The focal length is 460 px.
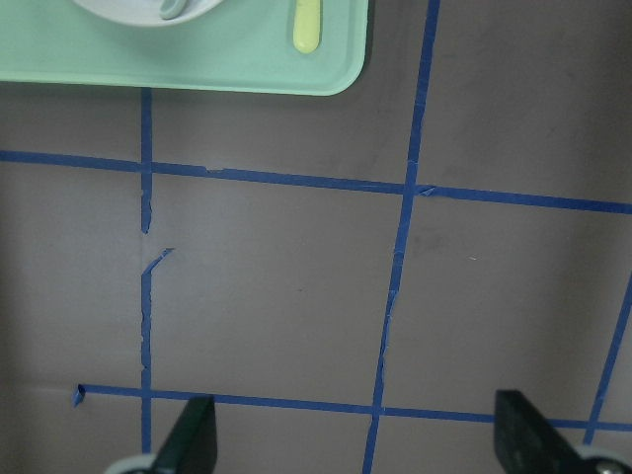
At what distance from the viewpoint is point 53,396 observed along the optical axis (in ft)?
1.573

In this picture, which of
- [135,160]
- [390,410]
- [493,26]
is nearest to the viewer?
[493,26]

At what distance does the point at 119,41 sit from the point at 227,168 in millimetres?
137

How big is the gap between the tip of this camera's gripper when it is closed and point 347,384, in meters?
0.332

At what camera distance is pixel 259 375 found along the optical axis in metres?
0.474

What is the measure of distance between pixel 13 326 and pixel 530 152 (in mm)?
528

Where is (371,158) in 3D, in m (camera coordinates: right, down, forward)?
(0.050, -0.073, 0.417)

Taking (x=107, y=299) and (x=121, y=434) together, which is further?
(x=121, y=434)

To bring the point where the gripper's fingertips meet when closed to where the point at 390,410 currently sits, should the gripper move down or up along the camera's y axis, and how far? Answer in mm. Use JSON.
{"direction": "down", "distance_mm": 124}

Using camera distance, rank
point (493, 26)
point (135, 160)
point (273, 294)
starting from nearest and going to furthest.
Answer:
point (493, 26), point (135, 160), point (273, 294)

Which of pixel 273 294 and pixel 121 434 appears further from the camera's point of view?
pixel 121 434

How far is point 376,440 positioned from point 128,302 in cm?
29.8

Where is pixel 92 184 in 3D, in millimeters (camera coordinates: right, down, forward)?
(-207, -50, 422)

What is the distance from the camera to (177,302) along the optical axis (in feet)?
1.485

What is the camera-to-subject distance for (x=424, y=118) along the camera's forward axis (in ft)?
1.338

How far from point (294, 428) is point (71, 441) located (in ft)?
0.796

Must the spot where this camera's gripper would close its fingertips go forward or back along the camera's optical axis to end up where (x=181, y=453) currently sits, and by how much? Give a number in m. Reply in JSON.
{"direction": "back", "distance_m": 0.049}

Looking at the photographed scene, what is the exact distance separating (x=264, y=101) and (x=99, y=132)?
151 millimetres

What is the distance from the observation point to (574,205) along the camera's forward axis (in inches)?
16.91

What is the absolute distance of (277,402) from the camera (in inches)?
19.00

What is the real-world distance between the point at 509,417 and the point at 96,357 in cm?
44.3

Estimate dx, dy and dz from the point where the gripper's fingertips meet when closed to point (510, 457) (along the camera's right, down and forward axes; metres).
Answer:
(0.044, 0.006, -0.027)

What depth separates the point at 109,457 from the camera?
1.640 feet

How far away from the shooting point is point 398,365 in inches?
18.60

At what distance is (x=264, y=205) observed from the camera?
16.85 inches

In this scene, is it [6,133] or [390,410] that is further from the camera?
[390,410]

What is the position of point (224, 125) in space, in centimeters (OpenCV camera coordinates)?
(-8.3, -10.0, 40.9)
